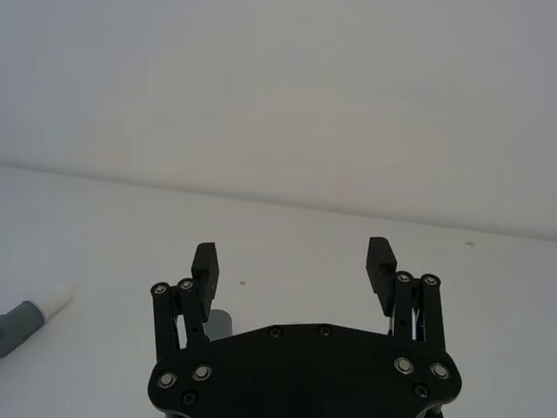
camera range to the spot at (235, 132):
44.6 centimetres.
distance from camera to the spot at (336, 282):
35.7 centimetres.
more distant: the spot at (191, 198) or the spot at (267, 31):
The spot at (191, 198).
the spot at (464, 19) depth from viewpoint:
33.3 centimetres.
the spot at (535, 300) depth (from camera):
34.5 centimetres.
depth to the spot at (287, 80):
39.8 centimetres.
